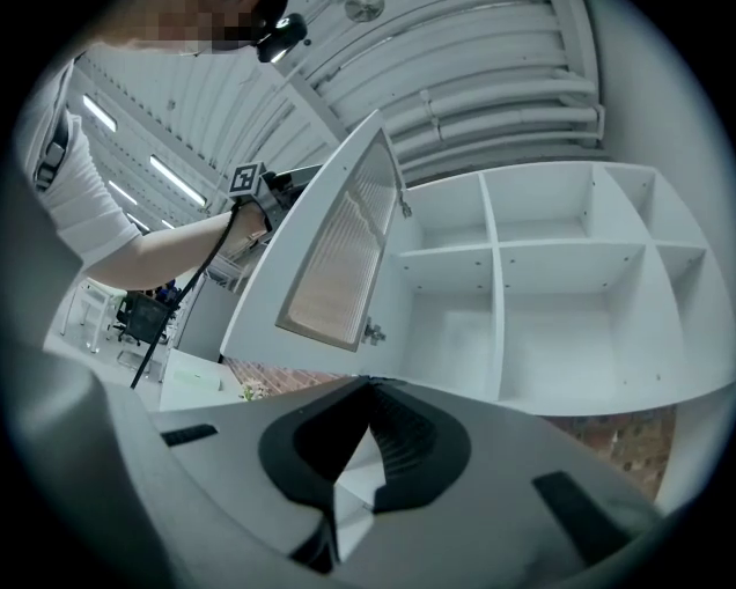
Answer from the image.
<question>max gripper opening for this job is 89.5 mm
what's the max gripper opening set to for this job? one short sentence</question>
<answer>the max gripper opening is 89.5 mm.</answer>
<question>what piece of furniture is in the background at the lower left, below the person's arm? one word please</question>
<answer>chair</answer>
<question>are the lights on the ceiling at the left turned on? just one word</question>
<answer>yes</answer>
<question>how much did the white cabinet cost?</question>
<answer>can't tell from a photo</answer>
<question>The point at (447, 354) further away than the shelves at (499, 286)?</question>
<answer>yes</answer>
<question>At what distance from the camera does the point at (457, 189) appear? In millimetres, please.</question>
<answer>512</answer>
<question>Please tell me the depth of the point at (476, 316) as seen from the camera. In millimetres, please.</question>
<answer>495</answer>
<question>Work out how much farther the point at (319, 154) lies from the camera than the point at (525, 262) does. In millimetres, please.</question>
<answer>1108</answer>
